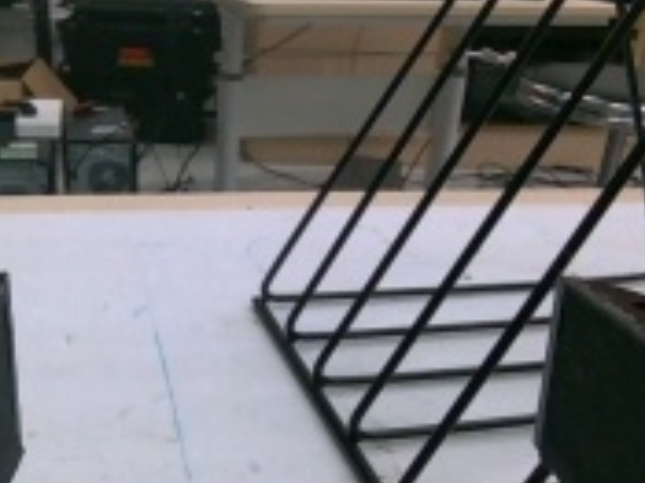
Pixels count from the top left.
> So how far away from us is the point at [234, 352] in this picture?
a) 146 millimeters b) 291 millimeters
b)
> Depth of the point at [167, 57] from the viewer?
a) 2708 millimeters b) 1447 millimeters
a)
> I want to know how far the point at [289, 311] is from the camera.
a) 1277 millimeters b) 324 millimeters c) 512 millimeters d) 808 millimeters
b)
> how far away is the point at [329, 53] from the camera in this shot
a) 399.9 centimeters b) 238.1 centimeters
b)
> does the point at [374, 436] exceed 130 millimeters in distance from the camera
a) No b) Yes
b)
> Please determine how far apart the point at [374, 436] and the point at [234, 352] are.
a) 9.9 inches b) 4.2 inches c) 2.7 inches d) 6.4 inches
c)
